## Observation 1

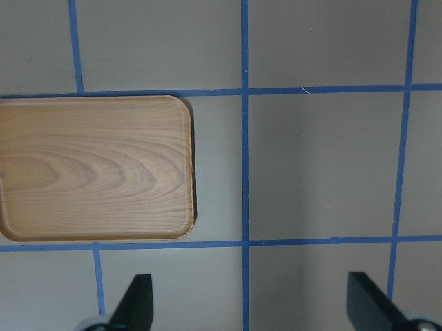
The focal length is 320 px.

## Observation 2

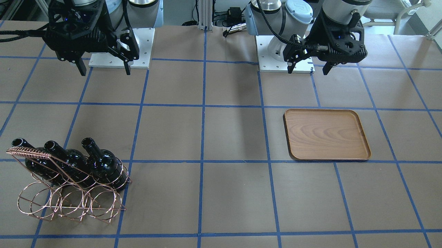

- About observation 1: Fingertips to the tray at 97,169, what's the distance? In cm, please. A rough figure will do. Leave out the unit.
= 39
